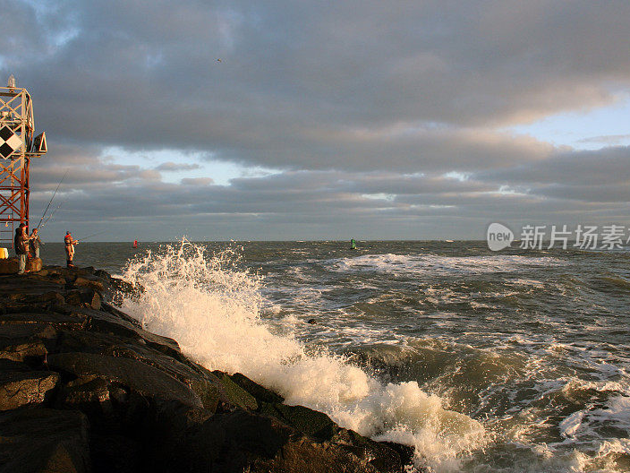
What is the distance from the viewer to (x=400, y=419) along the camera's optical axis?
5.16 m

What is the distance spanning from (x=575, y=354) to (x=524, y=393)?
2661 mm

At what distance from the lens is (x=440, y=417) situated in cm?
519

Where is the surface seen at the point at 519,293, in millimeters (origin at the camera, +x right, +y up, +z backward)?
(7552, -2103, -15815)

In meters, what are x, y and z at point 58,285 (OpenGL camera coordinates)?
(-6.96, -1.33, -12.01)

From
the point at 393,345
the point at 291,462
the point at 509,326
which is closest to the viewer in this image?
the point at 291,462

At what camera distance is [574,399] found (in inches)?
238

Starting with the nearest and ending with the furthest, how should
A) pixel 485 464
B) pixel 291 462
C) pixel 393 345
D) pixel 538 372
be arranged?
pixel 291 462 → pixel 485 464 → pixel 538 372 → pixel 393 345

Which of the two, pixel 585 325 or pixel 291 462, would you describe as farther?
pixel 585 325

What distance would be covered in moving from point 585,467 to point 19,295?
10293mm

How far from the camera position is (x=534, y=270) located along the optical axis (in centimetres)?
2416

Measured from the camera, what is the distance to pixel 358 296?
15.9m

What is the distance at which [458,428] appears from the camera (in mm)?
4972

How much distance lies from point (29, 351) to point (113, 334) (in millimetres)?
1741

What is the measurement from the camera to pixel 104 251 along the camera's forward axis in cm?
6250

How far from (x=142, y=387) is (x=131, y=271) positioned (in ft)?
69.7

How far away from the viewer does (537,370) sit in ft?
23.7

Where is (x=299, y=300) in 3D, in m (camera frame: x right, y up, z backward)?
(-0.53, -2.20, -14.94)

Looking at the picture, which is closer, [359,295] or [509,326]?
[509,326]

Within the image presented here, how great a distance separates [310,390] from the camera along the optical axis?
5847 mm

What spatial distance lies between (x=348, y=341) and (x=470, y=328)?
337 cm

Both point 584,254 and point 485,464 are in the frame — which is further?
point 584,254

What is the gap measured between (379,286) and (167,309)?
10976mm
